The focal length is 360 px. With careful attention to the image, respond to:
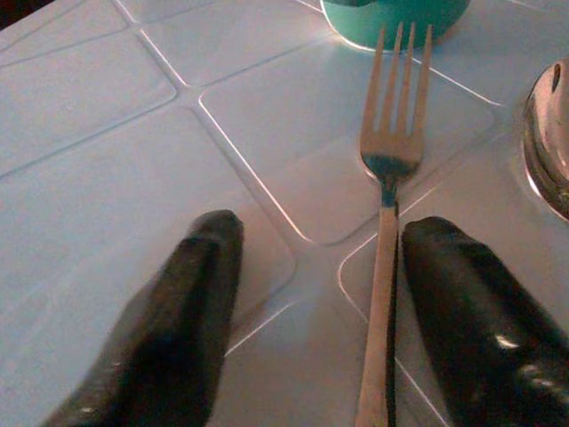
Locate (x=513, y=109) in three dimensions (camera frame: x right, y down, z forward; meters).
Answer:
(0.093, -0.040, 0.145)

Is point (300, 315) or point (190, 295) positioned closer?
point (190, 295)

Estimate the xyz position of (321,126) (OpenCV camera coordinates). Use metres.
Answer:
(0.015, -0.032, 0.141)

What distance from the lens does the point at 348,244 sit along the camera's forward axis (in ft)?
0.36

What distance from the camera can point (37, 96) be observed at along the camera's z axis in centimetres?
16.8

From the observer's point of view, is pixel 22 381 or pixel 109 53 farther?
pixel 109 53

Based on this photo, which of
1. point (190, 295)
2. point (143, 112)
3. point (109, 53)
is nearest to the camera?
point (190, 295)

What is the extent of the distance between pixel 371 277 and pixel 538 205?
0.06 m

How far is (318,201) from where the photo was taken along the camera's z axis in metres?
0.12

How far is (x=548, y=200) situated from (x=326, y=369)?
0.09 meters

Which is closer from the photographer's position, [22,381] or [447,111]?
[22,381]

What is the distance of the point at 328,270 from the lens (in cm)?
10.3

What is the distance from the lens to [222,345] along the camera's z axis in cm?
8.4

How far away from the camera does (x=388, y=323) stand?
0.09 meters

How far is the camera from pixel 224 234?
87 millimetres

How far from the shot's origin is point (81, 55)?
0.20 meters

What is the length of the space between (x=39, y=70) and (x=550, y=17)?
0.911ft

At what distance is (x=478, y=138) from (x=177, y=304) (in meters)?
0.13

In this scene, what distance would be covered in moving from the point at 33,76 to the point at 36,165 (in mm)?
79

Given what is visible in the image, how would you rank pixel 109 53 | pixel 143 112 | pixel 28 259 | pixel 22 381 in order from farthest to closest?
pixel 109 53 > pixel 143 112 > pixel 28 259 > pixel 22 381

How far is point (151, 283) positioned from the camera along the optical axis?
6.7 centimetres

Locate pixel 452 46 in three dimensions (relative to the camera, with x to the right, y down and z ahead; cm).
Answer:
(8.4, -8.2, 17.9)
